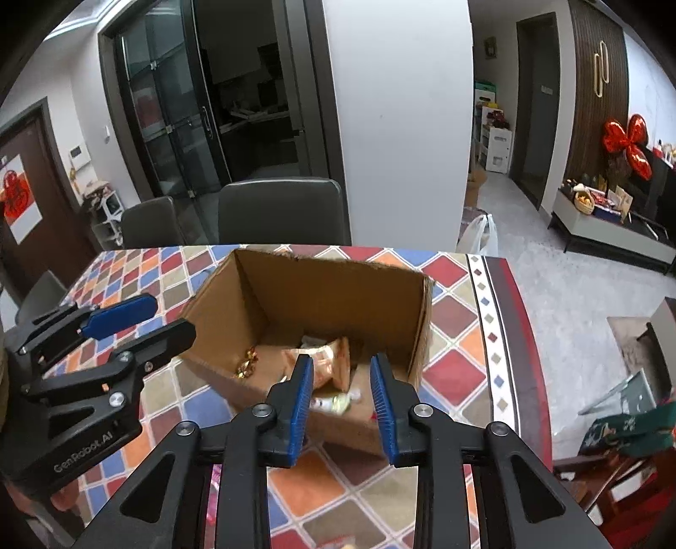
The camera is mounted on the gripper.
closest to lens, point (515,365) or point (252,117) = point (515,365)
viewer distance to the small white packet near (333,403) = 0.29 meters
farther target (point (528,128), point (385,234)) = point (528,128)
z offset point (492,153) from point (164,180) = 1.03 meters
